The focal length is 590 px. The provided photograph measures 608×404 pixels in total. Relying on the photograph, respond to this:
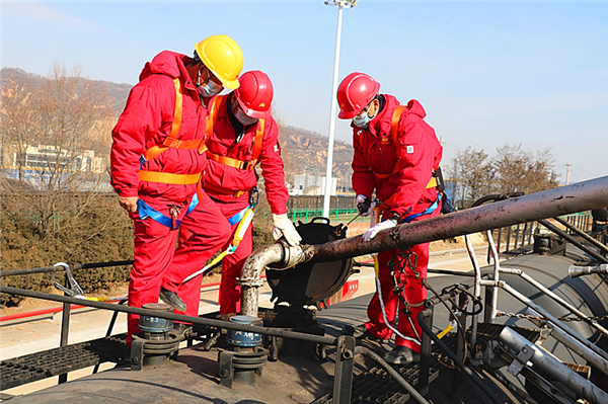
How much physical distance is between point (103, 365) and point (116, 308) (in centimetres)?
746

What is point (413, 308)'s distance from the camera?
4.67 metres

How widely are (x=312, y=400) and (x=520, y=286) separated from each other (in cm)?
341

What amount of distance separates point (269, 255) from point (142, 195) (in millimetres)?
1173

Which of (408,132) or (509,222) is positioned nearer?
(509,222)

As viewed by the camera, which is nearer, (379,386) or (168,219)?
(379,386)

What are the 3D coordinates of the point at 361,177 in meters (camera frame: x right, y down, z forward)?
(0.54, -0.23, 5.55)

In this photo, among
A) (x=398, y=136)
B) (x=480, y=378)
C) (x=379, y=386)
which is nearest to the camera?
(x=379, y=386)

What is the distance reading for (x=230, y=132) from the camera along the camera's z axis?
510 cm

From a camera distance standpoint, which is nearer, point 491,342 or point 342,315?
point 491,342

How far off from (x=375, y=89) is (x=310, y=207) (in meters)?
25.6

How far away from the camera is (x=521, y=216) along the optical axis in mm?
2896

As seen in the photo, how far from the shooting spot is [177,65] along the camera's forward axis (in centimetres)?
447

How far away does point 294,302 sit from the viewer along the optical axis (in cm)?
425

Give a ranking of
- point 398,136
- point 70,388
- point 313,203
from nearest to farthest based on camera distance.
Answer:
point 70,388, point 398,136, point 313,203

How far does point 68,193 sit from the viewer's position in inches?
639

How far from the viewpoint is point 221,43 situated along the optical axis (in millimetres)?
4438

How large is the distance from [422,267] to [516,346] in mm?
1304

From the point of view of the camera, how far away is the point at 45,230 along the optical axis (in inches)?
615

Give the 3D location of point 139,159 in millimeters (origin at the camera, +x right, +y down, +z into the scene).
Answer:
(-1172, -303, 4215)

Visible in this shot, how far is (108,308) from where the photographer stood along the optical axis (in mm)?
2637

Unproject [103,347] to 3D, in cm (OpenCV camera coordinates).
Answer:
(-127, 92, 375)

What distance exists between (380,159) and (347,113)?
19.7 inches
